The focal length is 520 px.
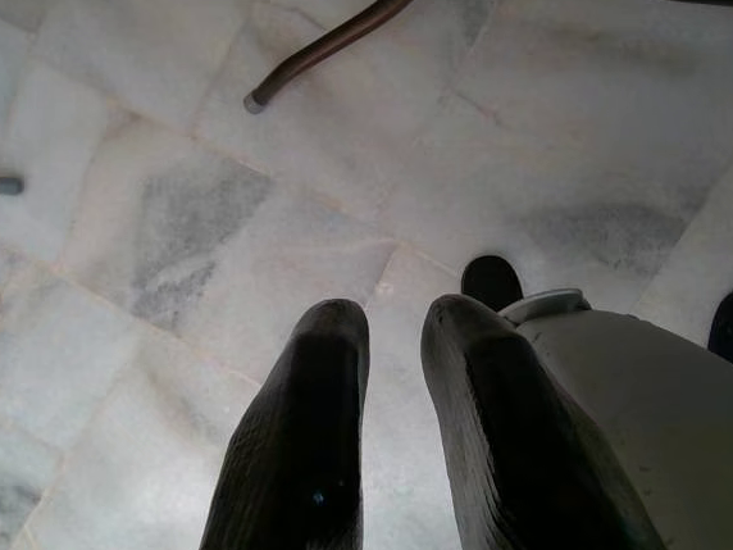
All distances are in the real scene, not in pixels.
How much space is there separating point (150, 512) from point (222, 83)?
574 millimetres

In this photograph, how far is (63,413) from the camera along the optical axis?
0.709m

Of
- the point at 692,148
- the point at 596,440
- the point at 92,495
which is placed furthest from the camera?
the point at 92,495

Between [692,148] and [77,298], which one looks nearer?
[692,148]

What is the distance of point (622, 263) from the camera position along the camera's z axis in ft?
1.982

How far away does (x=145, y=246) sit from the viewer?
0.684 m

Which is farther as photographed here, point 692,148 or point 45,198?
point 45,198

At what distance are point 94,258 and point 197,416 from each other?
257 mm

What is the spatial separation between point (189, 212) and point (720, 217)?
637mm

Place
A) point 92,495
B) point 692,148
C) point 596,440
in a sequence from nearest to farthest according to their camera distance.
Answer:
point 596,440, point 692,148, point 92,495

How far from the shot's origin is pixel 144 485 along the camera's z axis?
68.9 centimetres

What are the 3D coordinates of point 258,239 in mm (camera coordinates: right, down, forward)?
(-137, -46, 658)

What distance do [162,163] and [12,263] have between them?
0.271 metres

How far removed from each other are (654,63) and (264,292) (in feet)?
1.748

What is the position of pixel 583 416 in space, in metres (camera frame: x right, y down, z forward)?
(0.028, 0.018, 0.067)

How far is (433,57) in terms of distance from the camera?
2.055 feet

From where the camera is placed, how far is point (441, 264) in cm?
62.9

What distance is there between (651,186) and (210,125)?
542mm

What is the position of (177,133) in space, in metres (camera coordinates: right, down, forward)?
(-0.247, -0.185, 0.678)

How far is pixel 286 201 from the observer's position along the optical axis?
2.141 feet

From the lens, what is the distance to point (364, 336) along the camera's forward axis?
0.305 feet

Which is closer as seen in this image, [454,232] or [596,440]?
[596,440]

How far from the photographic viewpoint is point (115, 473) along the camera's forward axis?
2.283 ft
